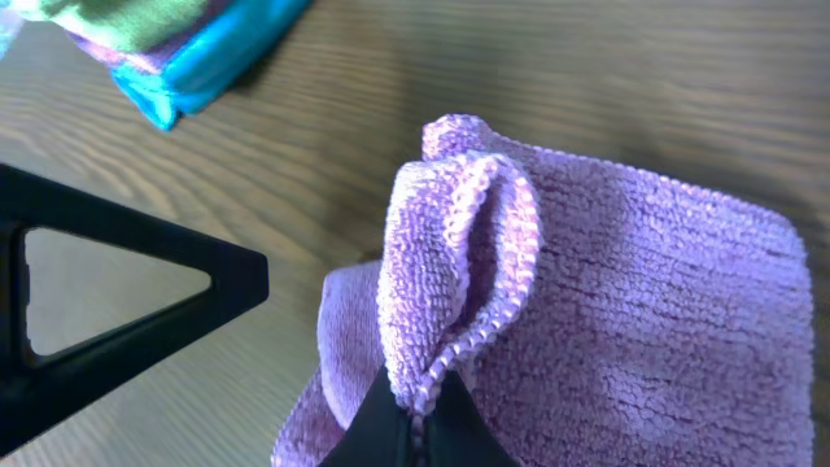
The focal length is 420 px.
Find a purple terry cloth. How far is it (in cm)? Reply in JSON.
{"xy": [643, 369], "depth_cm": 12.3}
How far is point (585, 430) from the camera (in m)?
0.12
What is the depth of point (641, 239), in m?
0.13
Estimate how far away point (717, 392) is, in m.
0.12
